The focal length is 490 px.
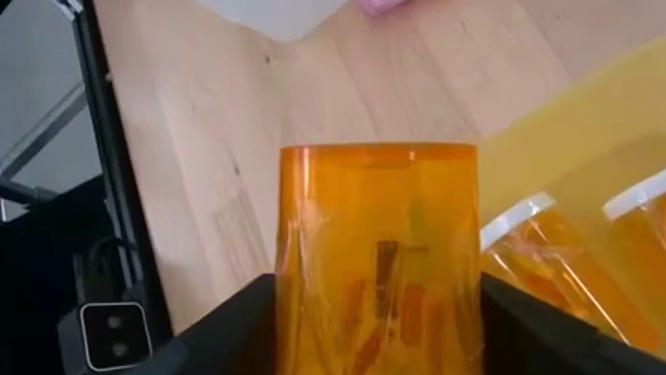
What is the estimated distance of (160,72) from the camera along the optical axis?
1.257ft

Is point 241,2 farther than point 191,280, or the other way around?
point 191,280

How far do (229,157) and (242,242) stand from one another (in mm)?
60

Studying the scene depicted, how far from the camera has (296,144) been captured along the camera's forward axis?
29.9 centimetres

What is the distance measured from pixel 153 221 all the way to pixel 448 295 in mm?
311

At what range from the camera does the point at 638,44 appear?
21.2cm

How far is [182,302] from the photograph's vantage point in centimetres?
32.4

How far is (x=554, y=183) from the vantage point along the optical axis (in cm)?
21.8

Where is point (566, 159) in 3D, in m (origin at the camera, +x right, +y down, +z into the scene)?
(0.105, -0.013, 0.218)

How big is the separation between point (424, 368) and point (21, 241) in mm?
903

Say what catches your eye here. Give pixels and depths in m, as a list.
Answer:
- orange medicine bottle [377, 295]: 0.084 m

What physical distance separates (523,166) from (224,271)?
0.19 meters

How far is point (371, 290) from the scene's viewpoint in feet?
0.28

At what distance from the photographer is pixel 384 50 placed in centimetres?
28.0

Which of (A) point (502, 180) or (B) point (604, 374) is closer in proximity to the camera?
(B) point (604, 374)

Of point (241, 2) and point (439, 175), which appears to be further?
point (241, 2)

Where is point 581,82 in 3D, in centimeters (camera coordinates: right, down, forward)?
(11.3, -4.7, 22.1)

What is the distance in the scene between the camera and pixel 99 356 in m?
0.28
